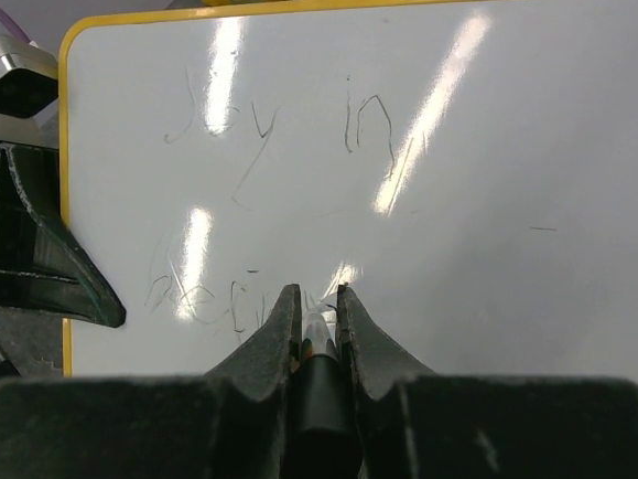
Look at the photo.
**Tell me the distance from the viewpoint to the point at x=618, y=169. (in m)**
0.19 m

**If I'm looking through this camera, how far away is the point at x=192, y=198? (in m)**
0.25 m

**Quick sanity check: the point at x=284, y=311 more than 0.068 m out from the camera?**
Yes

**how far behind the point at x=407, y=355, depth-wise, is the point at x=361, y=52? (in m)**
0.13 m

